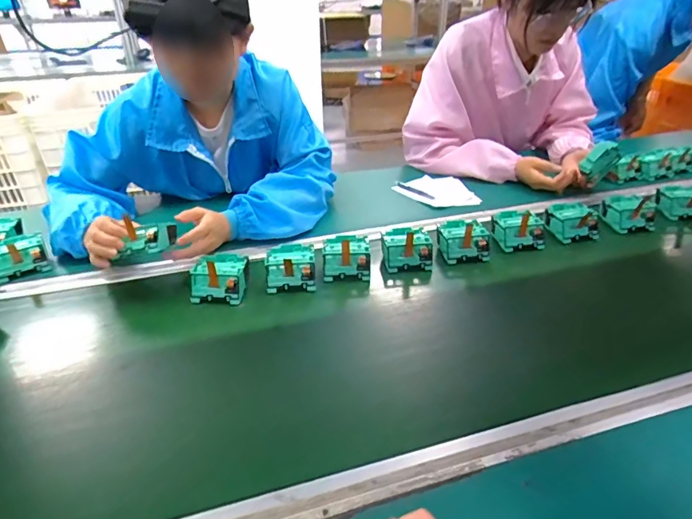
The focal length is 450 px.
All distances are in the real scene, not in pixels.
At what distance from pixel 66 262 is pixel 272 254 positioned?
13.98 inches

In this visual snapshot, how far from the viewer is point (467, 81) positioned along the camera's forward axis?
1.05m

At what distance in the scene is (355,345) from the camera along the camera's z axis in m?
0.65

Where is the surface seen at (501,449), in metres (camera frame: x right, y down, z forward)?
(0.151, 0.185, 0.441)

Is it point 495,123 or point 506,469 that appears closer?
point 506,469

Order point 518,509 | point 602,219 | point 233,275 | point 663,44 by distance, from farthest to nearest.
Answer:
1. point 663,44
2. point 602,219
3. point 233,275
4. point 518,509

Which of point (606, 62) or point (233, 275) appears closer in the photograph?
point (233, 275)

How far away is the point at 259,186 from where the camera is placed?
32.39 inches

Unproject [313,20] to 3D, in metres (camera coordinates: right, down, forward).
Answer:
(-0.101, -0.744, 1.408)

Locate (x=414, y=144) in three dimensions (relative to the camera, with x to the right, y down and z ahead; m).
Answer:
(0.160, -0.269, 1.063)

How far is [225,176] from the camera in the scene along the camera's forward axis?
893mm

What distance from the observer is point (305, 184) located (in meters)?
0.83

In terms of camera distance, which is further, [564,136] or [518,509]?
[564,136]

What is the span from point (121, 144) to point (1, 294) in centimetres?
32.4

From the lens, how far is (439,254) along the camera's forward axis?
740 mm

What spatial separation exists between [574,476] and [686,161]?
0.87 m

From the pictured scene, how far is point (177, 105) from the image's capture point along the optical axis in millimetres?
836

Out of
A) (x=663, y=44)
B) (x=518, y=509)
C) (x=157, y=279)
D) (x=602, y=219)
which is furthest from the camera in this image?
(x=663, y=44)

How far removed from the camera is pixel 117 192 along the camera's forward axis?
84.8 centimetres

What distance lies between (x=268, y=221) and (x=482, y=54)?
651mm

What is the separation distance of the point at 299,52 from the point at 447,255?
3.485ft

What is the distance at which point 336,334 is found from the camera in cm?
65.3

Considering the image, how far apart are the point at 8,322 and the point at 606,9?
169.2cm
